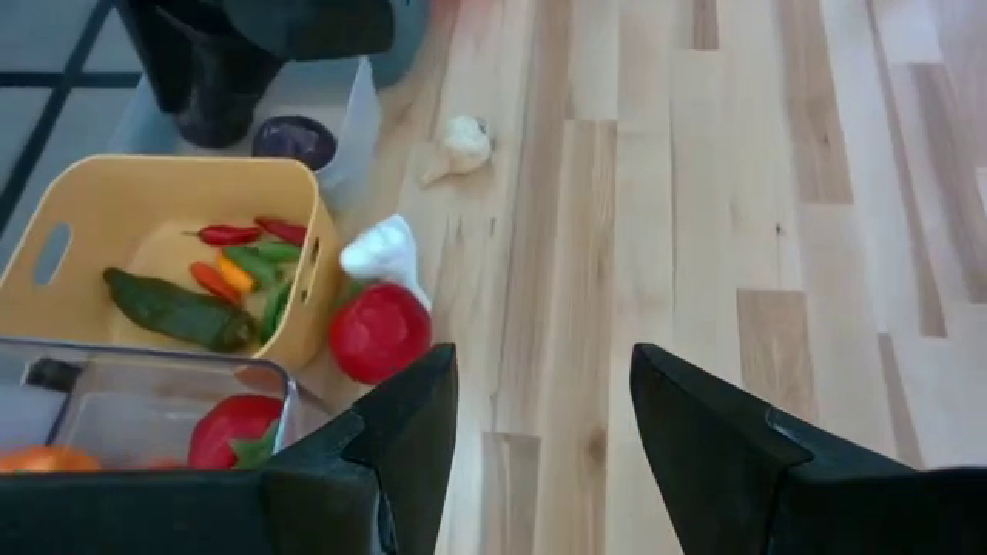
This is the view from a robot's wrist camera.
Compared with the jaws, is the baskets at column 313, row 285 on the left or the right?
Left.
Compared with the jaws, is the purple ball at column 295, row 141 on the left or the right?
Left.
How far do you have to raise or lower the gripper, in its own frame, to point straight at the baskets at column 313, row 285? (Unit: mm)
60 millimeters down.
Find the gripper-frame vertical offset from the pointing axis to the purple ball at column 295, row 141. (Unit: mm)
27 millimeters up.
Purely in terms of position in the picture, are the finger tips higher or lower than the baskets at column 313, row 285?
Lower.
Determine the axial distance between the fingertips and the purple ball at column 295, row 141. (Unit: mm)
299 millimeters.
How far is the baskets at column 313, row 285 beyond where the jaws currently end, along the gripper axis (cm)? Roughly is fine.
22 centimeters.
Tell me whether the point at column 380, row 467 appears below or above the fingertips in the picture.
Below.
